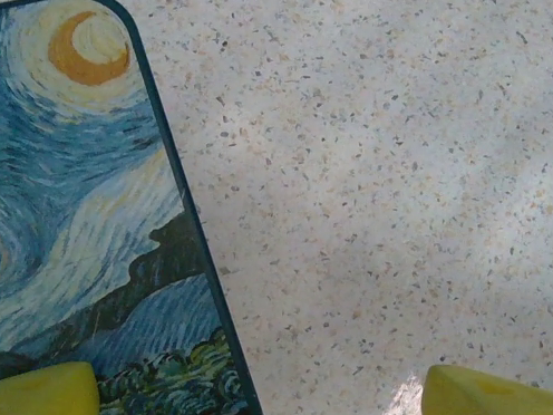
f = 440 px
**depth of the blue painted tin at pixel (30, 216)**
Approx. 9.7 cm.

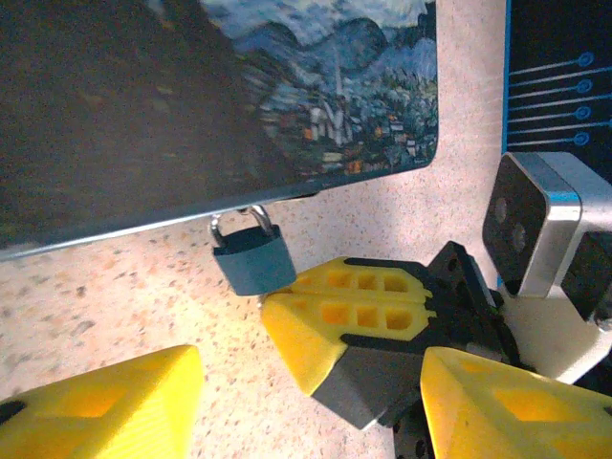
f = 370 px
**depth of the spot at (111, 248)**
Approx. 12.9 cm.

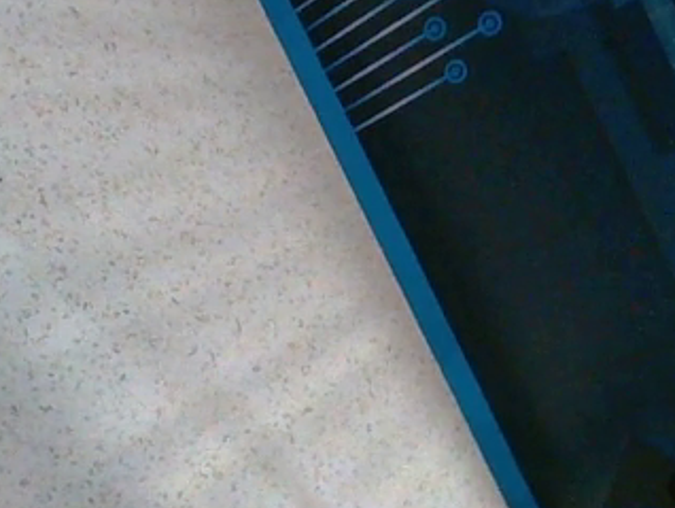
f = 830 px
**depth of the speckled table at pixel (100, 336)**
Approx. 36.7 cm.

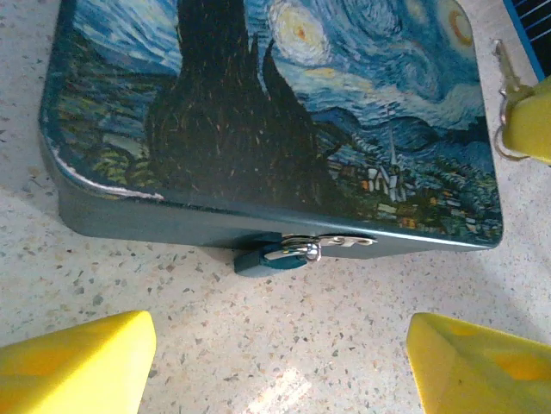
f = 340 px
**depth of the padlock at pixel (256, 258)**
Approx. 14.0 cm.

